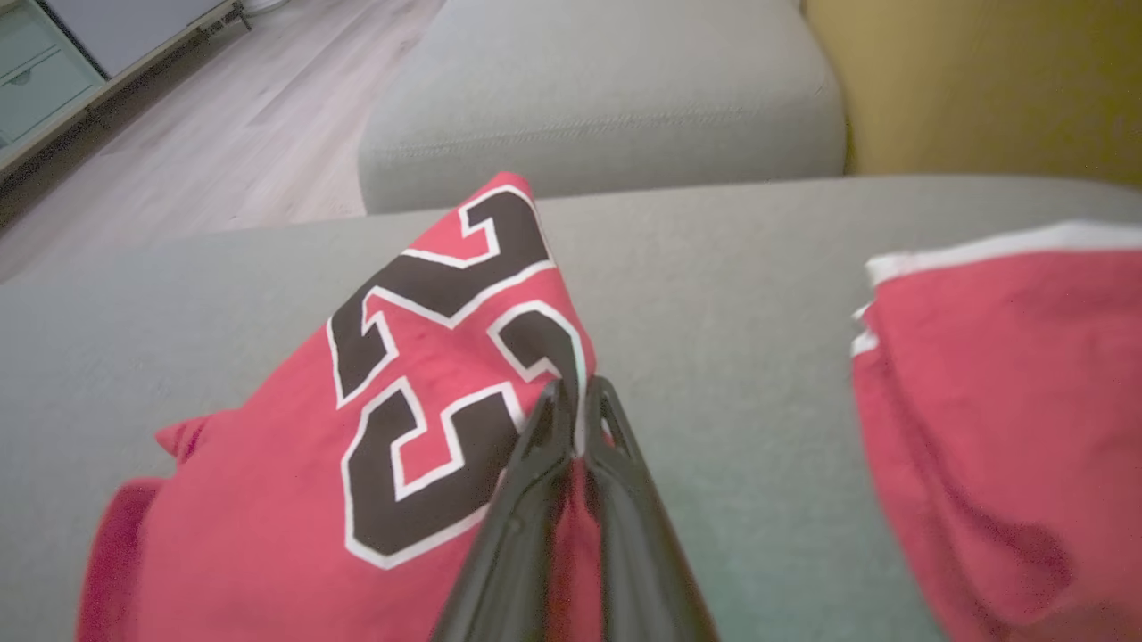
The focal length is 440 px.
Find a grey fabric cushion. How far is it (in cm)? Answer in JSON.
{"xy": [592, 94], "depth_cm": 44.4}
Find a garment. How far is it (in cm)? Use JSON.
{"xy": [430, 373], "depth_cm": 10.7}
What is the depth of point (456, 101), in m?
0.48
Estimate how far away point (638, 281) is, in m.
0.24
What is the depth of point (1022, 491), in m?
0.12
